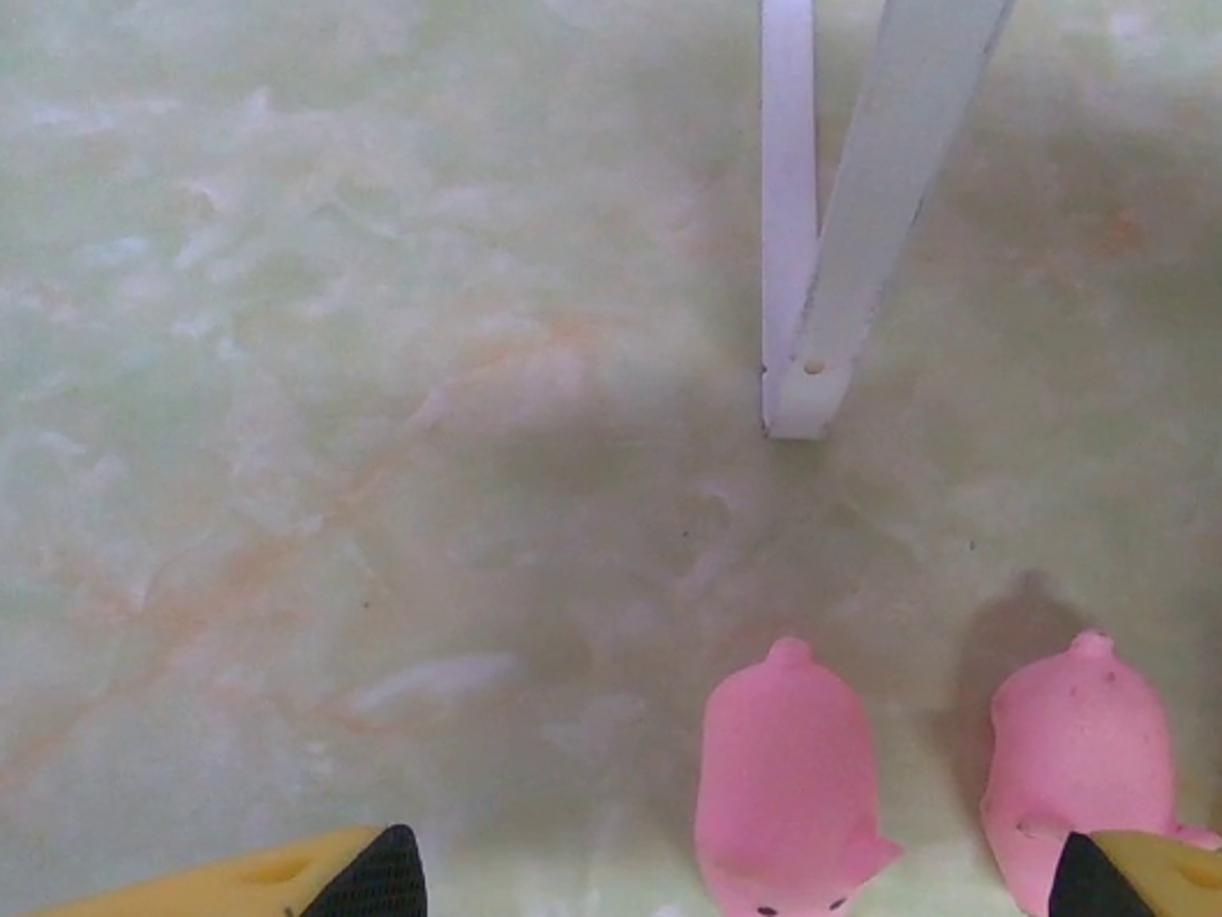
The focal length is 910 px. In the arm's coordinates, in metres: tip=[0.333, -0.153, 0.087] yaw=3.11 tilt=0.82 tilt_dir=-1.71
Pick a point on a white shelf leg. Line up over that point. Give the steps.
White shelf leg: pixel (825, 280)
Where the gripper would land: (704, 815)
Gap right in the image ≈ 0.012 m
Gap up in the image ≈ 0.071 m
Image right, in the arm's axes = (cos(yaw), sin(yaw)) = (cos(3.11), sin(3.11)) = (-1.000, 0.032)
Image up, in the arm's axes = (-sin(yaw), cos(yaw)) = (-0.032, -1.000)
Move = gap right × image right + gap up × image up = 0.012 × (-1.000, 0.032) + 0.071 × (-0.032, -1.000) = (-0.014, -0.071) m
Target = tip + move = (0.333, -0.153) + (-0.014, -0.071) = (0.319, -0.224) m
Distance to move = √((-0.014)² + (-0.071)²) = 0.072 m
Lined up before moving (within 0.02 m)? 0.072 ≥ 0.02, so no
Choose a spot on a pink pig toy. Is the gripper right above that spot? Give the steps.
Pink pig toy: pixel (788, 844)
Where the gripper would land: (704, 815)
Gap right in the image ≈ 0.012 m
Gap up in the image ≈ -0.005 m
Image right, in the arm's axes = (cos(yaw), sin(yaw)) = (cos(3.11), sin(3.11)) = (-1.000, 0.032)
Image up, in the arm's axes = (-sin(yaw), cos(yaw)) = (-0.032, -1.000)
Move = gap right × image right + gap up × image up = 0.012 × (-1.000, 0.032) + (-0.005) × (-0.032, -1.000) = (-0.012, 0.005) m
Target = tip + move = (0.333, -0.153) + (-0.012, 0.005) = (0.321, -0.148) m
Distance to move = √((-0.012)² + 0.005²) = 0.013 m
Lined up (within 0.02 m)? 0.013 < 0.02, so yes
